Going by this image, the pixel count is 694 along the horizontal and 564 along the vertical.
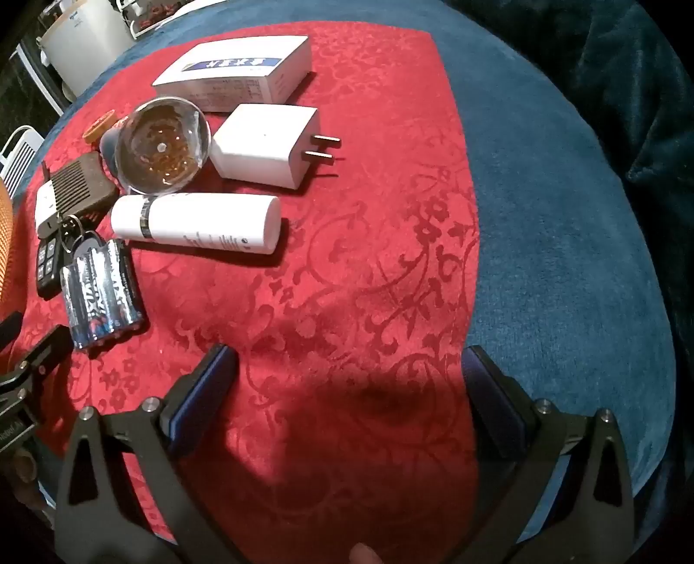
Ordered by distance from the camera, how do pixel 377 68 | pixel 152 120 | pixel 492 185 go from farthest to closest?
1. pixel 377 68
2. pixel 492 185
3. pixel 152 120

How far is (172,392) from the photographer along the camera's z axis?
0.234 feet

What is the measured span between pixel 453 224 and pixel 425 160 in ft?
0.12

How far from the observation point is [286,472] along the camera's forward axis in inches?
3.12

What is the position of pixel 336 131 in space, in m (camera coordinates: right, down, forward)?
(-0.003, -0.076, 0.125)

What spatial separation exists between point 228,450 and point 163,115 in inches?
5.60

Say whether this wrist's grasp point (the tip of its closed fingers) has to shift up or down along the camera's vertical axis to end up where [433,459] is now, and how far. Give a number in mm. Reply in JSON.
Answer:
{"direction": "down", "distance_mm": 34}

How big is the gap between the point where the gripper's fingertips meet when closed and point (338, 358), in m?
0.04

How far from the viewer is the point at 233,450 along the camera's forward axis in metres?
0.08

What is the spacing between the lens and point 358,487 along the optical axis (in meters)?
0.08

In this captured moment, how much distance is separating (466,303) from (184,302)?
4.63 inches

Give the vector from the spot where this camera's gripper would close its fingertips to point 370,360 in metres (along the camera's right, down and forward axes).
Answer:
(0.009, -0.006, -0.036)

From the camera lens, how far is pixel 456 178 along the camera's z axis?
0.378 ft

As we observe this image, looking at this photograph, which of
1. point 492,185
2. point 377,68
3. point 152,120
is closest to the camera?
point 152,120

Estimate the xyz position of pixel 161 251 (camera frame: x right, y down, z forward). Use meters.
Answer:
(-0.086, -0.012, 0.106)

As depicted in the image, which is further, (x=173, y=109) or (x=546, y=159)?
(x=546, y=159)

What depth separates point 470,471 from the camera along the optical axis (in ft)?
0.25

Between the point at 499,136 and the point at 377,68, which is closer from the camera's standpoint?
the point at 499,136

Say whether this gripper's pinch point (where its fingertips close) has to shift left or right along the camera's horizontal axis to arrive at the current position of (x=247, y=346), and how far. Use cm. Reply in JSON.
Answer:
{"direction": "left", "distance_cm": 3.8}

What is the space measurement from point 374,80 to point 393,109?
36 millimetres

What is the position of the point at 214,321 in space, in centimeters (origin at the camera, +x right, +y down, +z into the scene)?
(-5.2, 1.8, 9.9)

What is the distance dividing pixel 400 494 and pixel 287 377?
0.214ft

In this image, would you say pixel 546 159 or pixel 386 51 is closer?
pixel 546 159

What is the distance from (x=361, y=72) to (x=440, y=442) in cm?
21.7

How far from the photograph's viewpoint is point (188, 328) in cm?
9.8

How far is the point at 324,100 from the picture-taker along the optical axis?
135 mm

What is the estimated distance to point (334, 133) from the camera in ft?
0.41
